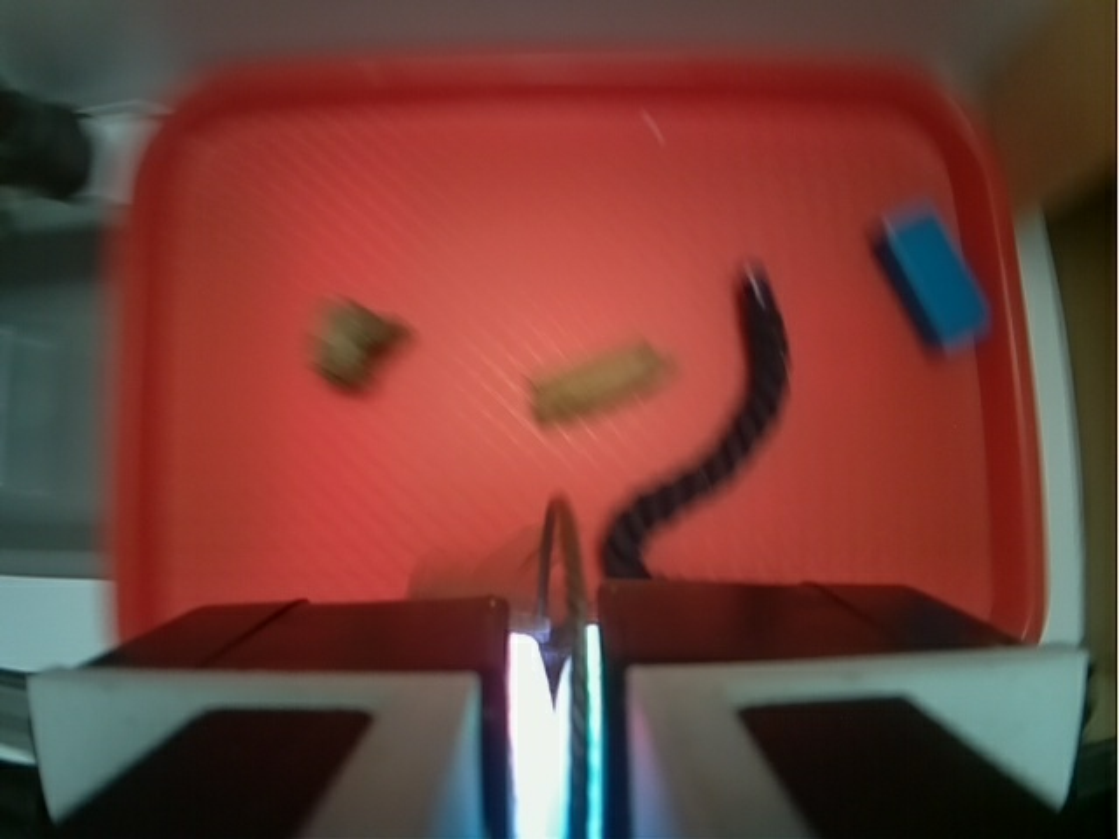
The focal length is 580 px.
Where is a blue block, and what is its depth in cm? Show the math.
Pixel: (931, 282)
Edge pixels: (897, 215), (966, 343)
Span in the image = √((966 − 897)² + (343 − 215)²) = 145 px
Physical span ≈ 6.8 cm
Depth = focal length × physical span ÷ span in the image = 580 × 6.8 ÷ 145 = 27.2 cm
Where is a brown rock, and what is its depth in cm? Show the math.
Pixel: (354, 341)
Edge pixels: (334, 385), (372, 310)
Span in the image = √((372 − 334)² + (385 − 310)²) = 84 px
Physical span ≈ 3.7 cm
Depth = focal length × physical span ÷ span in the image = 580 × 3.7 ÷ 84 = 25.5 cm
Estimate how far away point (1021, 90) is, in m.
0.230
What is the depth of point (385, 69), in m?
0.262
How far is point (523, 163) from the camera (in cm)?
26.8
